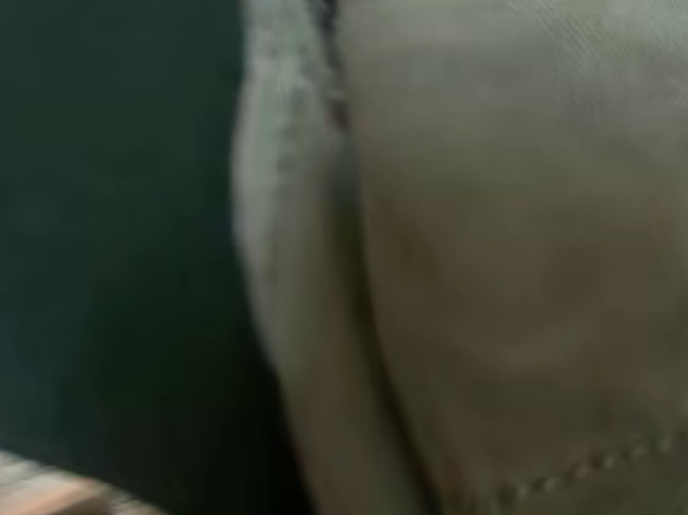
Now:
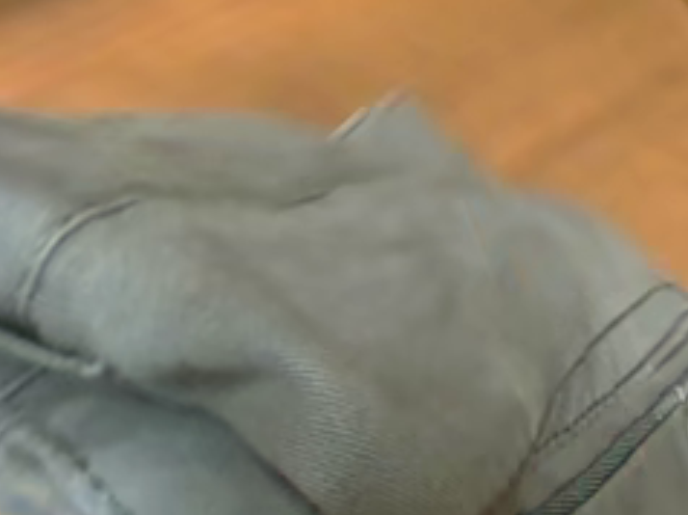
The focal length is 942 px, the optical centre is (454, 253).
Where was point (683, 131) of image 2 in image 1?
out of view
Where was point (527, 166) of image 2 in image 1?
out of view
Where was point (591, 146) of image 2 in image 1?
out of view
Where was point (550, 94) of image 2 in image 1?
out of view
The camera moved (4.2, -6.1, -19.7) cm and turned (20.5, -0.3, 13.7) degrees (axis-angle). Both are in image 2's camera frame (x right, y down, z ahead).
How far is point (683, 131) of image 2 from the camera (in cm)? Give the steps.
Same point in image 1: out of view, so can't triangulate
Depth ~ 40.2 cm
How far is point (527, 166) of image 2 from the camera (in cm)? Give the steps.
Same point in image 1: out of view, so can't triangulate
Depth ~ 38.2 cm
